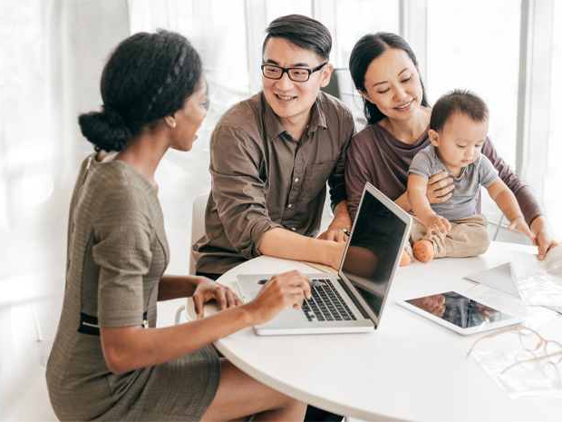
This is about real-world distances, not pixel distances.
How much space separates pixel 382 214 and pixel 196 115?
488mm

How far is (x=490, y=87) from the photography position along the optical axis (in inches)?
131

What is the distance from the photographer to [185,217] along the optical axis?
440 centimetres

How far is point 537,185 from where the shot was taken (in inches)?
117

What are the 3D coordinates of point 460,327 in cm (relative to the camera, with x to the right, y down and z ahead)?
(38, 24, 108)

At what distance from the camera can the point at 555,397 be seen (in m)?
0.86

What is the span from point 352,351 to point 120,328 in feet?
1.47

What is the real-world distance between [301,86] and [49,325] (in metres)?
1.77

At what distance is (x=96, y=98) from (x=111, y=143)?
10.5 feet

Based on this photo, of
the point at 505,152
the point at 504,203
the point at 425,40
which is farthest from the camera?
the point at 425,40

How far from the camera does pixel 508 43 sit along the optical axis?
3.09 metres

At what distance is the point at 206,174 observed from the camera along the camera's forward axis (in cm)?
557

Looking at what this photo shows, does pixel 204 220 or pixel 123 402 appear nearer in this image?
pixel 123 402

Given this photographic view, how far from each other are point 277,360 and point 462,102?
1.09 metres

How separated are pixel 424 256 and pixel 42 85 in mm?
2186

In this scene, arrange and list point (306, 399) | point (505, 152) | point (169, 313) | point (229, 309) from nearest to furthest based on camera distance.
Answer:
point (306, 399), point (229, 309), point (169, 313), point (505, 152)

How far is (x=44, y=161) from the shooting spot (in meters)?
2.68

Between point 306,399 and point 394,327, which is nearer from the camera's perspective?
point 306,399

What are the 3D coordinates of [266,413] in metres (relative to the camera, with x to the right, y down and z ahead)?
(-0.04, 0.48, 1.22)

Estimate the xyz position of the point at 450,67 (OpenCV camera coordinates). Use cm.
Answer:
(125, -106, 378)

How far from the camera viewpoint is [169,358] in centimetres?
100

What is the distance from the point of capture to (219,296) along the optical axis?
1.23 m

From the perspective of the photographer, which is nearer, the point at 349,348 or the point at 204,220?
the point at 349,348
